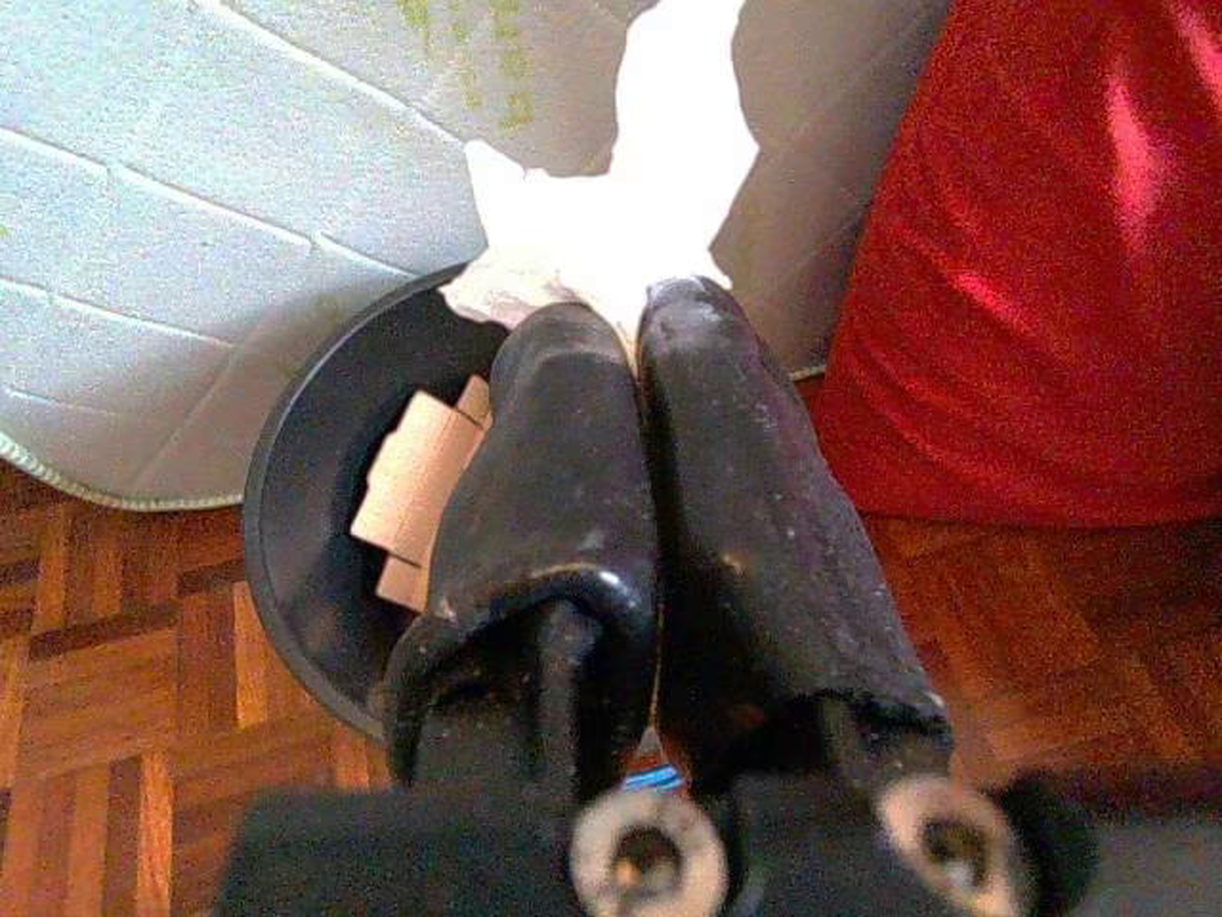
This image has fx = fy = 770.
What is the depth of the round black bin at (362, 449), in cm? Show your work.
Real size ≈ 21.1 cm
Edges: (294, 671), (413, 284)
Apparent size = √((413 − 294)² + (671 − 284)²) = 405 px
Distance from the camera = focal length × real size ÷ apparent size = 770 × 21.1 ÷ 405 = 40.1 cm
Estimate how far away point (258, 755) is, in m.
0.60
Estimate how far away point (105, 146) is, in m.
0.38
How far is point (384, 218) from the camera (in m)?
0.45
